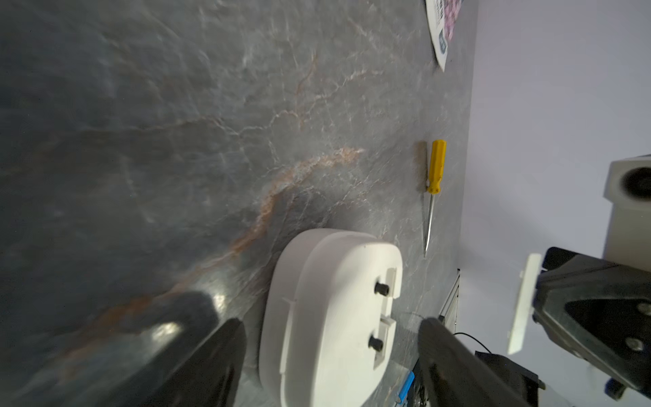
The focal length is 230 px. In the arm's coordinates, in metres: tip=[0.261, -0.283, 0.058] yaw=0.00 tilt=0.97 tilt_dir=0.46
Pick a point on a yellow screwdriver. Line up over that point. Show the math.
Yellow screwdriver: at (437, 161)
Going straight down, the gripper lands at: (319, 325)
Error right in the image ≈ 0.259 m
Error up in the image ≈ 0.078 m
Image right, in the arm's axes = (cos(yaw), sin(yaw)) = (cos(0.00), sin(0.00)) = (1.000, 0.000)
Image up, in the arm's axes = (-sin(yaw), cos(yaw)) = (0.000, 1.000)
Move = error right × image right + error up × image up = 0.259 × (1.000, 0.000) + 0.078 × (0.000, 1.000) = (0.259, 0.078) m
Goal = tip + move = (0.261, -0.283) + (0.259, 0.078) = (0.520, -0.205) m
Distance to move = √(0.259² + 0.078²) = 0.270 m
Already lined up (within 0.02 m)? 0.270 ≥ 0.02, so no
